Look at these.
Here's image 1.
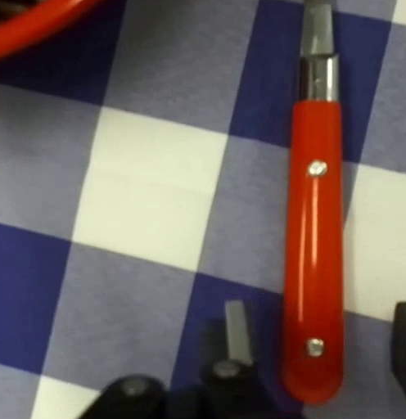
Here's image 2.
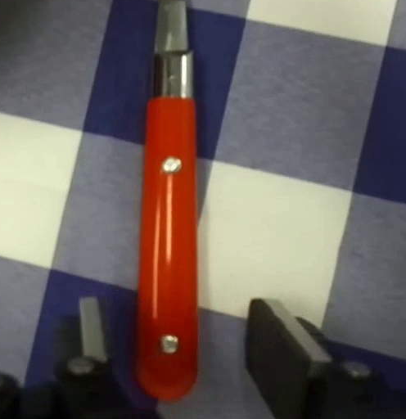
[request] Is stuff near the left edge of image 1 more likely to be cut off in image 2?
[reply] yes
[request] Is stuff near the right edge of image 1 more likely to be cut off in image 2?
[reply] no
